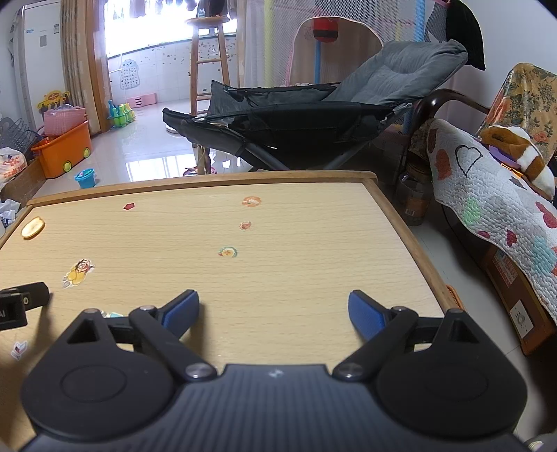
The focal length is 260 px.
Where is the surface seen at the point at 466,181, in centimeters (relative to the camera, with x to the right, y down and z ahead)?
(61.9, -16.5, 65.7)

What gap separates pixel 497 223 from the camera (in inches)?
21.19

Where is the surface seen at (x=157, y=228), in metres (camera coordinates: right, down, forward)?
(-0.109, -0.004, 0.226)

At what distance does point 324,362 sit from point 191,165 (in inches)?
59.57

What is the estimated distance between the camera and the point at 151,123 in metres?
2.378

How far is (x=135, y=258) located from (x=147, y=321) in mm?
143

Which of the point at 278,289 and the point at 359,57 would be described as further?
the point at 359,57

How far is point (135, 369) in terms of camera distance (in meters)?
0.051

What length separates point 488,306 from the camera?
0.660m

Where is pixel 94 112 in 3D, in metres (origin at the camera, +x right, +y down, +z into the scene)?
(-1.988, -1.327, 2.122)

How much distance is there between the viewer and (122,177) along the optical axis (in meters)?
1.395

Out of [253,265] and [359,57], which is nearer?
[253,265]

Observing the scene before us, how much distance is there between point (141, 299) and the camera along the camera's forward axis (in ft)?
0.537

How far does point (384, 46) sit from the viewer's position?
0.763 metres

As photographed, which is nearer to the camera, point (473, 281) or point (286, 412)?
point (286, 412)

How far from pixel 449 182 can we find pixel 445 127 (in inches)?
9.35

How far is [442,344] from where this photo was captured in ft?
0.195

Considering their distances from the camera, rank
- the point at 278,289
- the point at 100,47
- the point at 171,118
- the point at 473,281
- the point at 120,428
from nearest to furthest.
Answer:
the point at 120,428
the point at 278,289
the point at 171,118
the point at 473,281
the point at 100,47

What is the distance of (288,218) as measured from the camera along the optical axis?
0.239 m

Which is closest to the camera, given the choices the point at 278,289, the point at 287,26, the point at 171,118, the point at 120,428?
the point at 120,428

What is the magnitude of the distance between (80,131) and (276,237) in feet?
7.382

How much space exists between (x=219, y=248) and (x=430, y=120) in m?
1.074

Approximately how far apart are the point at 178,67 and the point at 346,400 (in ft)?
14.522
